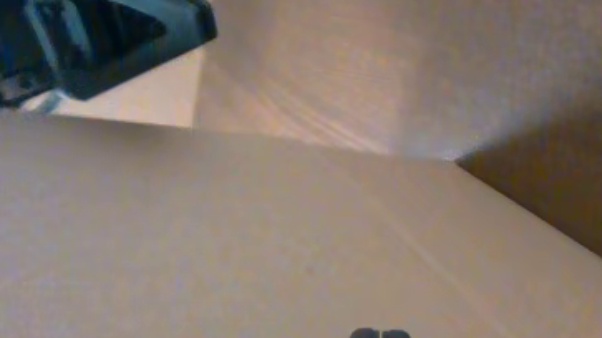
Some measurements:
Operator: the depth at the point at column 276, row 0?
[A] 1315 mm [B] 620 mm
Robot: B
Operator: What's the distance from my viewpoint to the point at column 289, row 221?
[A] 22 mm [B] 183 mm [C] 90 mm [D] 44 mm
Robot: B
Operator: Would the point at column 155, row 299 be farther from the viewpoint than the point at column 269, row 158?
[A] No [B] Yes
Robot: A
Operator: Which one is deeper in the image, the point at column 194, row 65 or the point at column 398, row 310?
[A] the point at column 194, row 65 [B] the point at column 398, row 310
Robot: A
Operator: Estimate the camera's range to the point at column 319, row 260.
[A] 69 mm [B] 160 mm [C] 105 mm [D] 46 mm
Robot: B
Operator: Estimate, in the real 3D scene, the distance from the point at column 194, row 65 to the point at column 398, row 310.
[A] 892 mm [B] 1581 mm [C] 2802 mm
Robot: A
